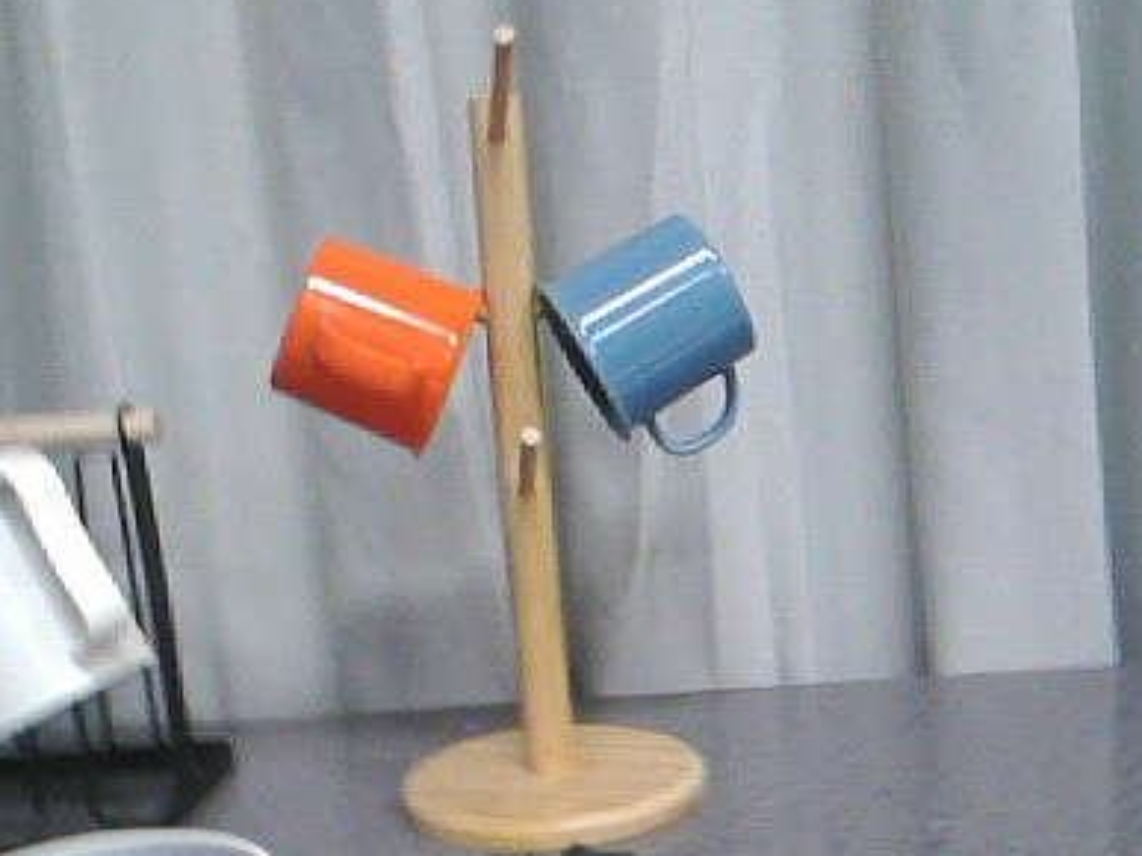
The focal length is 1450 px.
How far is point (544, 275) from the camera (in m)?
0.776
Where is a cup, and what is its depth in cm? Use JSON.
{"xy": [650, 320], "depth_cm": 58.2}
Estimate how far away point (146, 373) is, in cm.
79.1
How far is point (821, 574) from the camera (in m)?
0.796
